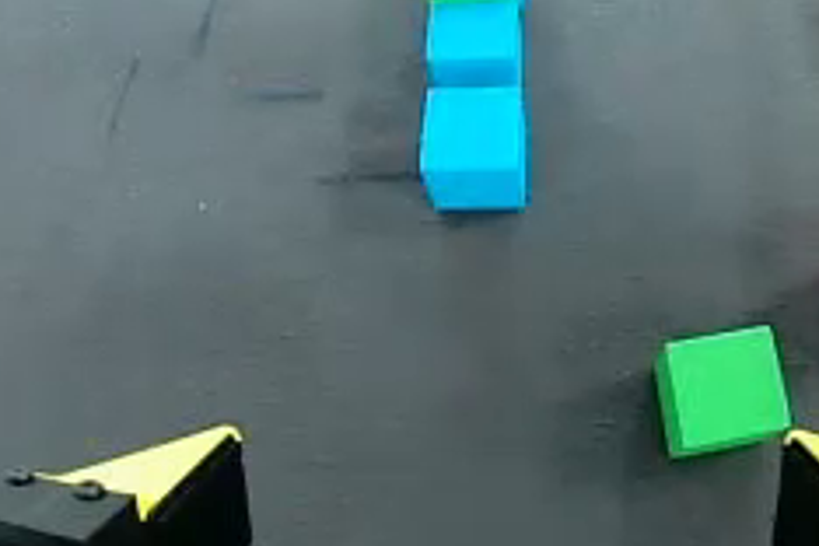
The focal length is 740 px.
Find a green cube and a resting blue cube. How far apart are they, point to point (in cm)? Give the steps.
Green cube: at (722, 383), depth ≈ 18.6 cm
Resting blue cube: at (470, 124), depth ≈ 23.0 cm
Offset in the image plane ≈ 9.9 cm
Depth offset = 23.0 − 18.6 = 4.4 cm
Total distance = √(offset in the image plane² + depth offset²) = √(9.9² + 4.4²) = 10.8 cm
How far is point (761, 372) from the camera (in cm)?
18.6
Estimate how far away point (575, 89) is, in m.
0.268
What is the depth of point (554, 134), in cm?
26.0
